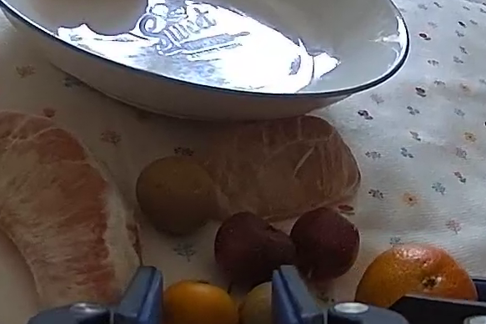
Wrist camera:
Query: As the frame is displayed, does the white bowl at (248, 23) sit down or up from the large orange at (405, 269)?
Result: Up.
Query: Is the brownish round fruit at (327, 242) too wide to fit between gripper fingers that open to 0.4 inches? Answer yes or no.
Result: Yes.
Query: Vertically in the image, from the white bowl at (248, 23) to the brownish round fruit at (327, 242): up or down?
Result: Down.
Query: Horizontally in the image, is the brownish round fruit at (327, 242) on the left or the right of the white bowl at (248, 23)?
Result: Right.
Query: Is the white bowl at (248, 23) sitting left or right of the large orange at (405, 269) in the photo?
Result: Left.
Query: Which way, closer to the camera or farther from it, must the white bowl at (248, 23) be carried to arrive at the brownish round fruit at (327, 242)?
Result: Closer.
